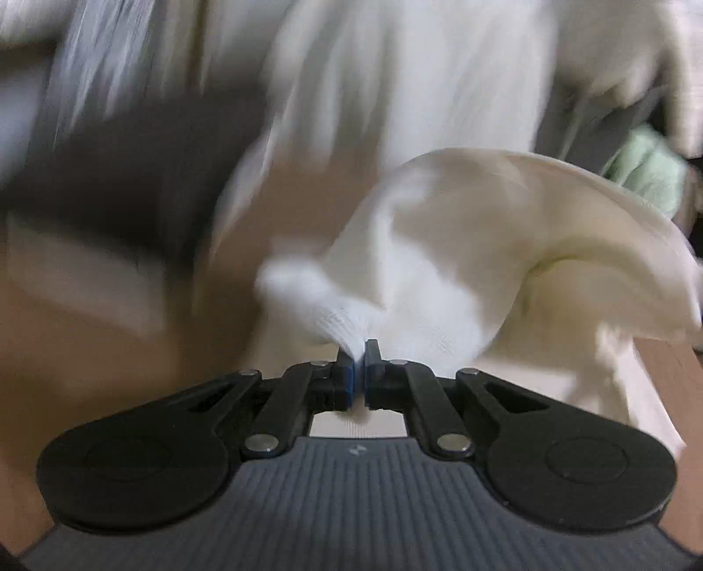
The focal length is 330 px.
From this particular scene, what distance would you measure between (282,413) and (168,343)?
202 mm

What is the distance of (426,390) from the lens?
87mm

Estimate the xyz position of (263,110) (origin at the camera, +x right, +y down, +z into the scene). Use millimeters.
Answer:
(-121, -228, 384)

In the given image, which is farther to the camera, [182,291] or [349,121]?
[349,121]

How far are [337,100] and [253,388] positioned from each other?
0.807 m

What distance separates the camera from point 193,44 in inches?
30.09

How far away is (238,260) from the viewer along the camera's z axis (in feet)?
1.050

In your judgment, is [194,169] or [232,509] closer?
[232,509]

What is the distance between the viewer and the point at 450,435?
0.211 ft

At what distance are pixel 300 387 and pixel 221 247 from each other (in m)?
0.279

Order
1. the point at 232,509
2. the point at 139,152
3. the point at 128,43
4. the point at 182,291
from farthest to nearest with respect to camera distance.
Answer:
the point at 128,43 > the point at 182,291 > the point at 139,152 > the point at 232,509

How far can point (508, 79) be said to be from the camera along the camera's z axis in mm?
686

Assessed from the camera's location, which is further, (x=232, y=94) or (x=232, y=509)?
(x=232, y=94)

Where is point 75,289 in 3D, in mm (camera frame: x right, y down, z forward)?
(-262, 7, 226)

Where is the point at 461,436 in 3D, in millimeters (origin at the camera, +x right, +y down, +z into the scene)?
(23, 34, 64)

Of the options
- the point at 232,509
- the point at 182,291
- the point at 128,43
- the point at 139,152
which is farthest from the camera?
the point at 128,43

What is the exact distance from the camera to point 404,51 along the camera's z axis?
63.3 cm

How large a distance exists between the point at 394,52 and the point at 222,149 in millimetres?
577

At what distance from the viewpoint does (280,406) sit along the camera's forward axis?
3.02 inches

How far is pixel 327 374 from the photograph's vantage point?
0.102m

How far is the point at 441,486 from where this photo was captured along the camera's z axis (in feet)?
0.166

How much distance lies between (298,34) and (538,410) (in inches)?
35.60

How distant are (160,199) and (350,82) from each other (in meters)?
0.655
